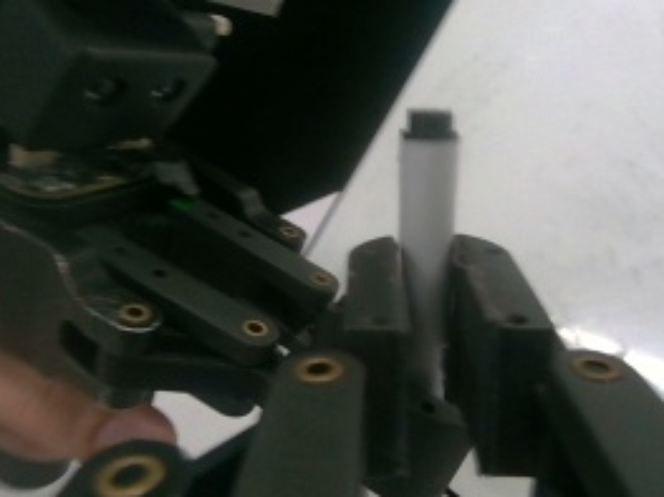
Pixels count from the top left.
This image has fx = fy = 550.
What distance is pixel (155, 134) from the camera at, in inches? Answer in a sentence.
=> Along the camera's viewing axis, pixel (155, 134) is 6.4 in out.
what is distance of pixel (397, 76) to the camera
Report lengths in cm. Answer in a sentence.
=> From where the picture was taken, pixel (397, 76) is about 40.3 cm away.
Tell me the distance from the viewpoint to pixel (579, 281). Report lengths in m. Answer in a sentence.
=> In this image, the depth of pixel (579, 281) is roughly 0.228 m.
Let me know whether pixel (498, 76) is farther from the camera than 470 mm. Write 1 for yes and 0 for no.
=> 0
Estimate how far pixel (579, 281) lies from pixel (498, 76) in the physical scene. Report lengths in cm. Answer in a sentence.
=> The actual distance between pixel (498, 76) and pixel (579, 281) is close to 13.8 cm.
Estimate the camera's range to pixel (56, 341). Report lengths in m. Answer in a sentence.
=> Measured from the camera, pixel (56, 341) is 0.118 m away.
